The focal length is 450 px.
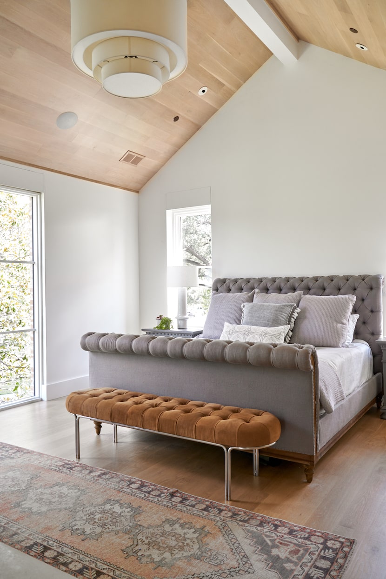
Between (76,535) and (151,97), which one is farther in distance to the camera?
(151,97)

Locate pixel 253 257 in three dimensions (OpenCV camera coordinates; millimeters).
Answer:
(708, -369, 5250)

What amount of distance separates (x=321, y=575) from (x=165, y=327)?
12.4 ft

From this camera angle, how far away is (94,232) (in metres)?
5.52

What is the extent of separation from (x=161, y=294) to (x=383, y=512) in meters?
4.15

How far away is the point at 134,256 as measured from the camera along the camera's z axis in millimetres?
6191

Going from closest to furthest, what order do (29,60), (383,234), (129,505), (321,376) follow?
1. (129,505)
2. (321,376)
3. (29,60)
4. (383,234)

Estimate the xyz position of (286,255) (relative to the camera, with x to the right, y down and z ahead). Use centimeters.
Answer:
(104, -38, 503)

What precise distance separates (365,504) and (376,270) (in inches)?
104

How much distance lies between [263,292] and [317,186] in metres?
1.27

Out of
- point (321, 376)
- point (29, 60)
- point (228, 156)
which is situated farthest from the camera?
point (228, 156)

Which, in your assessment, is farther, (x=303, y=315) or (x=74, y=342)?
(x=74, y=342)

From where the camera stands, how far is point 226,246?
545 centimetres

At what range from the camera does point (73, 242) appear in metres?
5.21

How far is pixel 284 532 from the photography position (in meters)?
2.08

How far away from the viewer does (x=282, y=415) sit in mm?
2668

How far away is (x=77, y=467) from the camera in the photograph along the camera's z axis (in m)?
2.93

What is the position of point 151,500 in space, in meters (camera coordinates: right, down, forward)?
(-0.22, 1.14, 2.43)

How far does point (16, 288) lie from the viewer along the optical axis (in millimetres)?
4699

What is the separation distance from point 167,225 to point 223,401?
137 inches

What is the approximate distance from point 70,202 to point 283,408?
3.63m

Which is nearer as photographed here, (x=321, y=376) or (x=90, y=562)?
(x=90, y=562)

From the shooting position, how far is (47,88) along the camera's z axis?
4020mm
